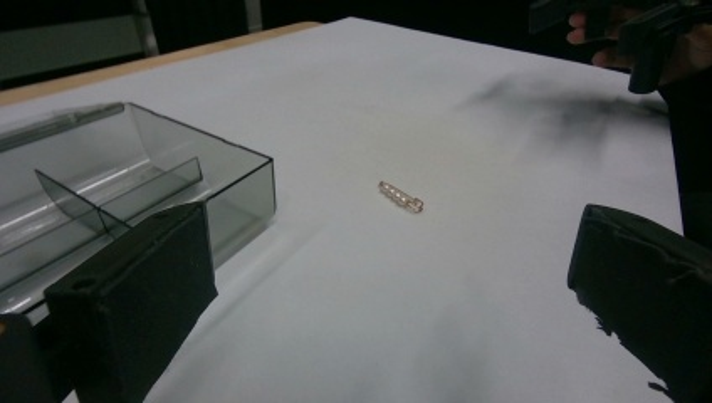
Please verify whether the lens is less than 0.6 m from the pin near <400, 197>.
yes
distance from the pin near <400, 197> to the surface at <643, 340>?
~0.181 m
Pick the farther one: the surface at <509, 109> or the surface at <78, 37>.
the surface at <78, 37>
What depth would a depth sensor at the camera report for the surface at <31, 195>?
~0.209 m
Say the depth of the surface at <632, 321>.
~0.067 m
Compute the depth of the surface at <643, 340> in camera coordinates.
~0.065 m
